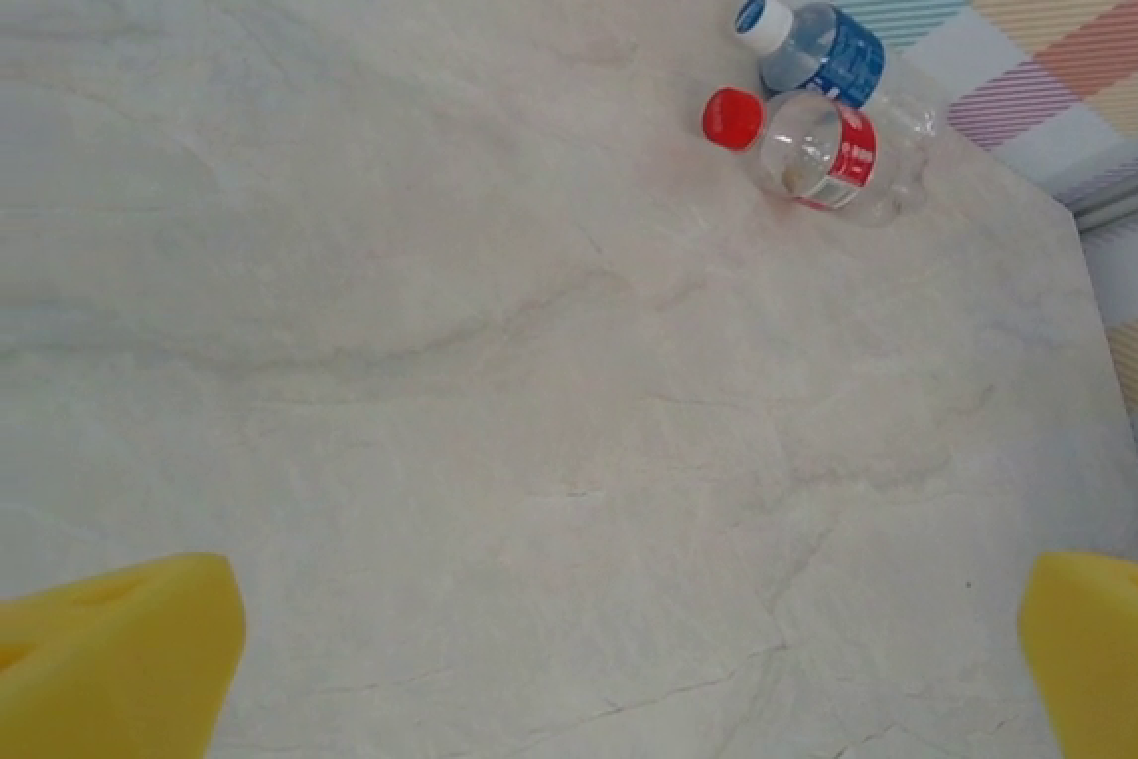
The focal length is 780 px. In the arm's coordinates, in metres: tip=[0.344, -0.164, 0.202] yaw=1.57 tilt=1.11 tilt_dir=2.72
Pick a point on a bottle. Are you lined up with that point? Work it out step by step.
Bottle: pixel (809, 150)
Going straight down, the gripper lands at: (218, 670)
Error right in the picture ≈ 0.225 m
Error up in the picture ≈ 0.262 m
Picture right, in the arm's axes = (cos(yaw), sin(yaw)) = (cos(1.57), sin(1.57)) = (0.001, 1.000)
Picture up, in the arm's axes = (-sin(yaw), cos(yaw)) = (-1.000, 0.001)
Move = error right × picture right + error up × picture up = 0.225 × (0.001, 1.000) + 0.262 × (-1.000, 0.001) = (-0.262, 0.225) m
Goal = tip + move = (0.344, -0.164) + (-0.262, 0.225) = (0.082, 0.061) m
Distance to move = √((-0.262)² + 0.225²) = 0.345 m
Lined up (within 0.02 m)? 0.345 ≥ 0.02, so no
